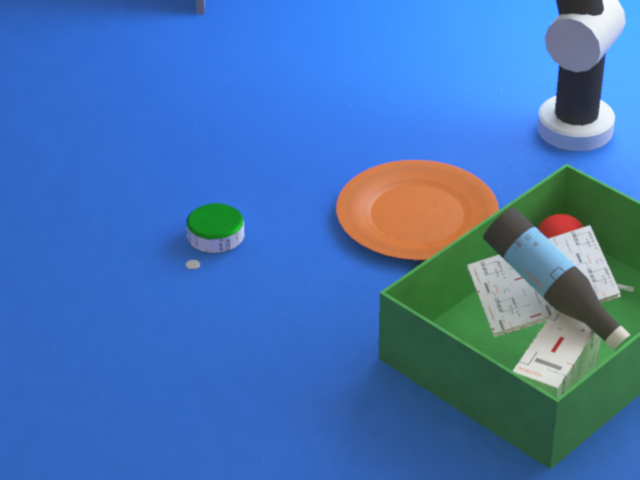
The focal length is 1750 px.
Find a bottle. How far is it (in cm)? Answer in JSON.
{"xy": [552, 274], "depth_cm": 229.5}
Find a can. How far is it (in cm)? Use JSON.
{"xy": [215, 228], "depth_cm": 257.3}
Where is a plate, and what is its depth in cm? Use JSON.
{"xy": [413, 207], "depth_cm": 265.9}
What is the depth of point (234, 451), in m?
2.267
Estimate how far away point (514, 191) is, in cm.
269.5
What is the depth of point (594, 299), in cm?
229.3
